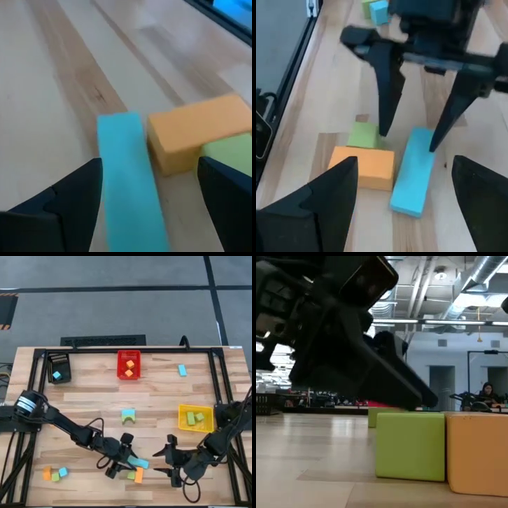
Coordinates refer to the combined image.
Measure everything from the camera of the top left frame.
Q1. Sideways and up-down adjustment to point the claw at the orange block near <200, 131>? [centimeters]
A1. You'd go 3.0 centimeters right and 1.1 centimeters up.

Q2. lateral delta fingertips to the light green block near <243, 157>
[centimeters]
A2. 4.8 centimeters right.

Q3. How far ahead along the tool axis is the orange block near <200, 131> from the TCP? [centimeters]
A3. 2.2 centimeters in the pointing direction.

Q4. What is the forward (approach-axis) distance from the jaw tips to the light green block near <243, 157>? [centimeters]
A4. Still 0.7 centimeters.

